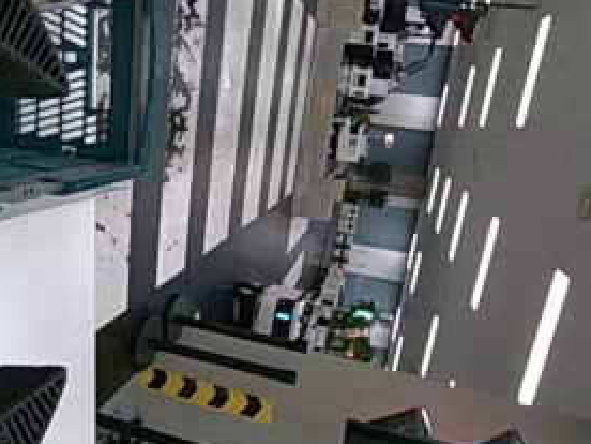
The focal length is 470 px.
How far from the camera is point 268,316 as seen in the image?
4.23 metres

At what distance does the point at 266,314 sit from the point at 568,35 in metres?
4.08

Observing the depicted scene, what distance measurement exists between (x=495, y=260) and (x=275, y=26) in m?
3.87

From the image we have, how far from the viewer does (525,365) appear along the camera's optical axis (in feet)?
14.28

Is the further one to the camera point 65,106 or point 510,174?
point 510,174

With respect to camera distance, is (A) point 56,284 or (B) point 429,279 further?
(B) point 429,279

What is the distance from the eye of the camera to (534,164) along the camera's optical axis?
17.223ft

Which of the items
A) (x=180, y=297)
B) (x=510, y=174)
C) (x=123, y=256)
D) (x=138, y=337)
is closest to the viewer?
(x=123, y=256)

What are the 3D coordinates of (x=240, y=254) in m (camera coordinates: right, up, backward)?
(-0.534, -0.310, -4.435)

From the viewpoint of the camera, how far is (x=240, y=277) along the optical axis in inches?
181.33

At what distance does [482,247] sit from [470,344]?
132.9 cm

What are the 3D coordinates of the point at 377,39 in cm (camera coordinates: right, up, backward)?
(155.5, 351.2, -924.1)

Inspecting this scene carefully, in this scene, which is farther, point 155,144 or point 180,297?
point 180,297

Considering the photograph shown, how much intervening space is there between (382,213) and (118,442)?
12654 millimetres

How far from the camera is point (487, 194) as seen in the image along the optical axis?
23.316 ft

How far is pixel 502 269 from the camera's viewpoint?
18.463 ft

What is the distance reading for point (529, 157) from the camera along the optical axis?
5.46 meters

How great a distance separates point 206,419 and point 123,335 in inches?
27.19

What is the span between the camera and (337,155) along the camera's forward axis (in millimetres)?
9310

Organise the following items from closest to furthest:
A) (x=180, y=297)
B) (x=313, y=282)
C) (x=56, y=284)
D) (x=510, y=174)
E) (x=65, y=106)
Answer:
(x=65, y=106)
(x=56, y=284)
(x=180, y=297)
(x=510, y=174)
(x=313, y=282)

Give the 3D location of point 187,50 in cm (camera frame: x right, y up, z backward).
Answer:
(-59.4, 93.7, -250.1)

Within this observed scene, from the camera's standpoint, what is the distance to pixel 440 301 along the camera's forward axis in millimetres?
8887

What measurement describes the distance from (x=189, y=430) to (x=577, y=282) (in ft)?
9.92
